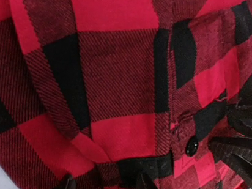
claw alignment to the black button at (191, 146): right by 51 millimeters, then up by 1 millimeter
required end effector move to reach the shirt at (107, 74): right by 1 millimeter, then up by 51 millimeters, then forward by 15 millimeters
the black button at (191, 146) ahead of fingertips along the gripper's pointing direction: 22 millimeters
